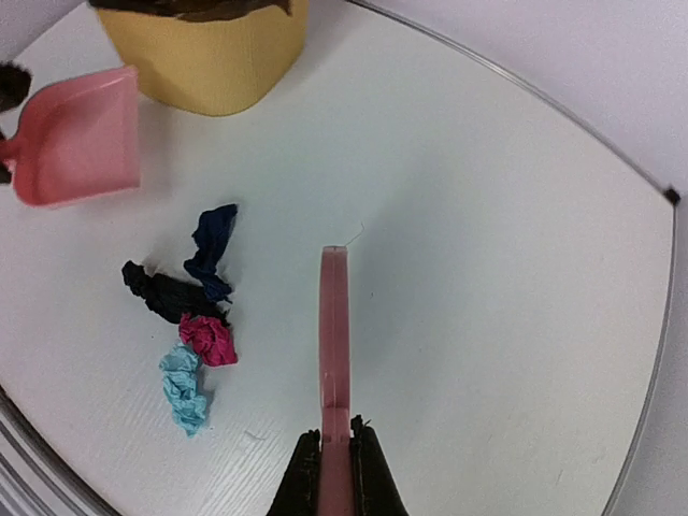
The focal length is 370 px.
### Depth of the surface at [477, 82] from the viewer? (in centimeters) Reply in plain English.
From where the picture was taken, the surface at [477, 82] is about 45.1 cm away.

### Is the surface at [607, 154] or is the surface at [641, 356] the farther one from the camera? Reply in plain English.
Of the surface at [607, 154] and the surface at [641, 356], the more remote from the camera is the surface at [607, 154].

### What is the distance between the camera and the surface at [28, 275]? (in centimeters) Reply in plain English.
The surface at [28, 275] lies at roughly 30.8 cm from the camera.

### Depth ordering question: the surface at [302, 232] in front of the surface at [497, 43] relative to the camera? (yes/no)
Yes.

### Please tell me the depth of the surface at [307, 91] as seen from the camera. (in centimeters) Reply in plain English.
The estimated depth of the surface at [307, 91] from the camera is 41.4 cm.

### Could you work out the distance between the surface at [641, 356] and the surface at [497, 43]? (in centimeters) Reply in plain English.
The distance separating the surface at [641, 356] and the surface at [497, 43] is roughly 48.3 cm.

